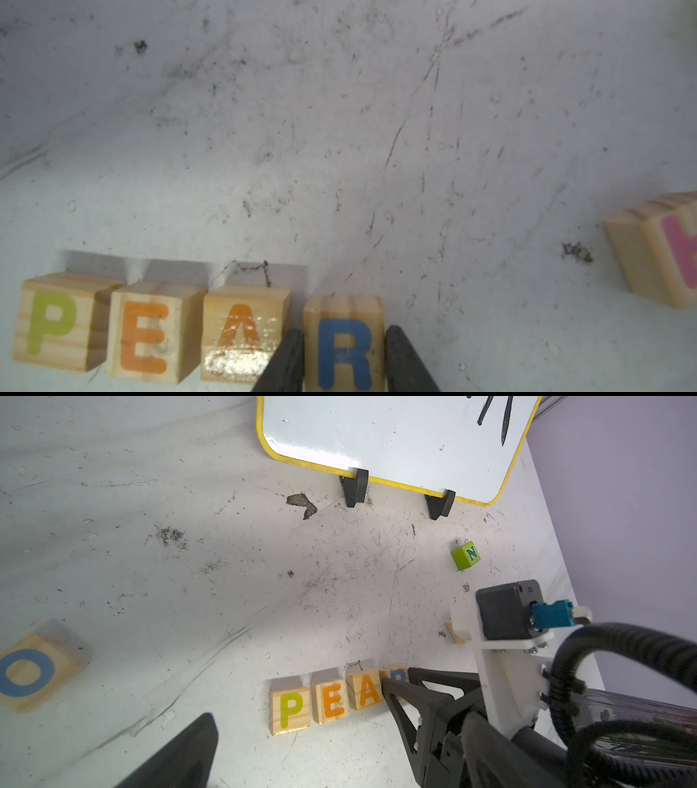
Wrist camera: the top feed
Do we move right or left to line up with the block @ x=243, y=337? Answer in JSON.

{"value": "left"}

